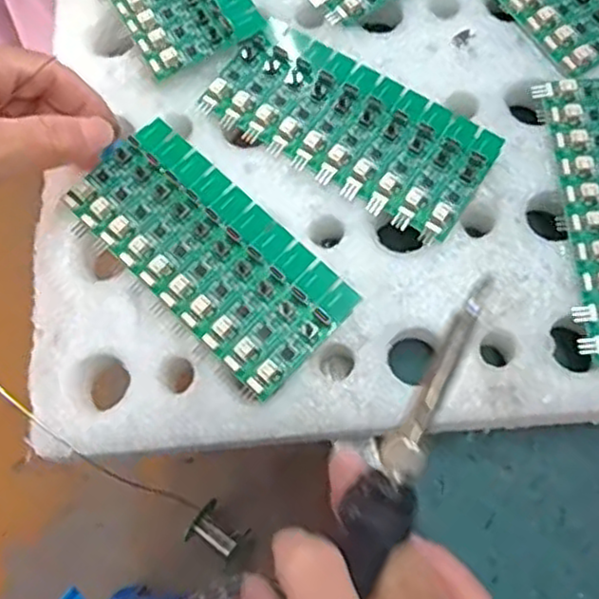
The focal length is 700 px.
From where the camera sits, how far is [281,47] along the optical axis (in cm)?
34.8

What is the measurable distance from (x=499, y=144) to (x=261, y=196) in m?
0.117

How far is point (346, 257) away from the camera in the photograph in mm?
321

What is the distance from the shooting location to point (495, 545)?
31.3 centimetres

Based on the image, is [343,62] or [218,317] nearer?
[218,317]

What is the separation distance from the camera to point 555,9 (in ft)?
1.125

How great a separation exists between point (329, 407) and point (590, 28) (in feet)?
0.758

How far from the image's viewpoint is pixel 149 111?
0.355m

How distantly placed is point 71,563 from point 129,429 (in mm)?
837

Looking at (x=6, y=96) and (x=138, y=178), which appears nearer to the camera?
(x=6, y=96)

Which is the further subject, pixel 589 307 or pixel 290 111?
pixel 290 111

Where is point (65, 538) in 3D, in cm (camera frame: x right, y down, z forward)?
(-33.7, 34.2, 105.1)

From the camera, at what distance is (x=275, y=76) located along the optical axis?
0.346 meters

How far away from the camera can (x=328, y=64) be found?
1.135 ft

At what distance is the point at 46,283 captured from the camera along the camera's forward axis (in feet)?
1.085

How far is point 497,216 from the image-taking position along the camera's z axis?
31.9 centimetres

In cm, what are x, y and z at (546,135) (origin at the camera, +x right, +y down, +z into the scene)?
(11.8, -7.9, 32.7)

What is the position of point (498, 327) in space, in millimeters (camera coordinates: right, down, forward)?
(87, 12, 306)

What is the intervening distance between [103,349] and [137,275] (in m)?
0.036

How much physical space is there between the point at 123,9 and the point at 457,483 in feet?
0.937

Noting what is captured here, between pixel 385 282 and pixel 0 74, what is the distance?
184mm
